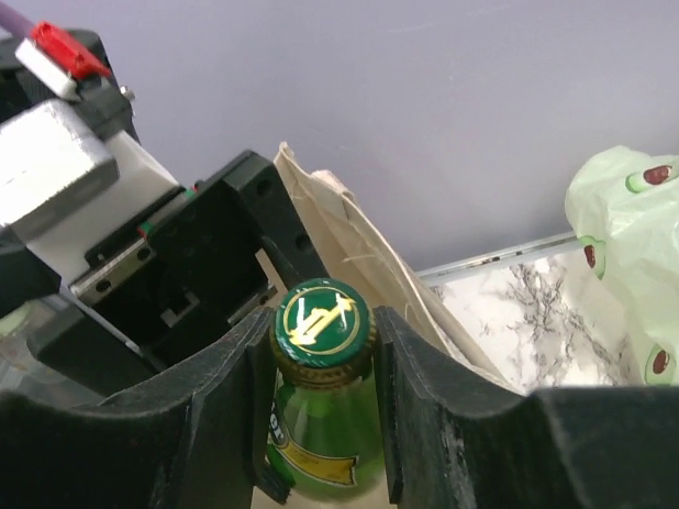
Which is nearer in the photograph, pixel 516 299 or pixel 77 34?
pixel 77 34

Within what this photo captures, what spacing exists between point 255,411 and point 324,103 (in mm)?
425

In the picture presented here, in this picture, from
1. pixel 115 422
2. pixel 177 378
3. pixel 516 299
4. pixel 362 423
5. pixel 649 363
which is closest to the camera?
pixel 115 422

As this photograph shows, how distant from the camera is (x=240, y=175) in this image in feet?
0.61

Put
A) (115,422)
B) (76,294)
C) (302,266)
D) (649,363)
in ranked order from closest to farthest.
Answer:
(115,422), (76,294), (302,266), (649,363)

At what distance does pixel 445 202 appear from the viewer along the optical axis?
0.58 meters

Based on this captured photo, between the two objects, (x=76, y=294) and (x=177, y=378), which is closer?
(x=177, y=378)

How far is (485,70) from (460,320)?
0.965 feet

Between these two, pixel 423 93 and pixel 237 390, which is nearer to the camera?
pixel 237 390

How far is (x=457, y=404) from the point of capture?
0.219 feet

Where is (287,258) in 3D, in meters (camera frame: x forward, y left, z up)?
(0.198, 0.024, -0.002)

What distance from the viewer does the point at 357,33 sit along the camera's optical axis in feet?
1.40

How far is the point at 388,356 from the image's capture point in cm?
10.5

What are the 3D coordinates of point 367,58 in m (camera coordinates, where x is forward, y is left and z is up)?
(0.444, -0.029, 0.201)

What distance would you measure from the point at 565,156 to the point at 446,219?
0.17 m

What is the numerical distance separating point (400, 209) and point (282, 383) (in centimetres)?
48.0

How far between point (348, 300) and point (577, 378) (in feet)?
1.43

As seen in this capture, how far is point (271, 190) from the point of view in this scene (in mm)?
190

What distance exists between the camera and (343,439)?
0.13 meters

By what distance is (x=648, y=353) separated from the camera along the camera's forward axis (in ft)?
1.27

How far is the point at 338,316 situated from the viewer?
116 millimetres

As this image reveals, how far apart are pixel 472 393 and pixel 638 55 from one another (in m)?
0.53

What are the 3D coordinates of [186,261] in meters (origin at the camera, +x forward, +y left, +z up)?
(0.191, 0.068, -0.003)
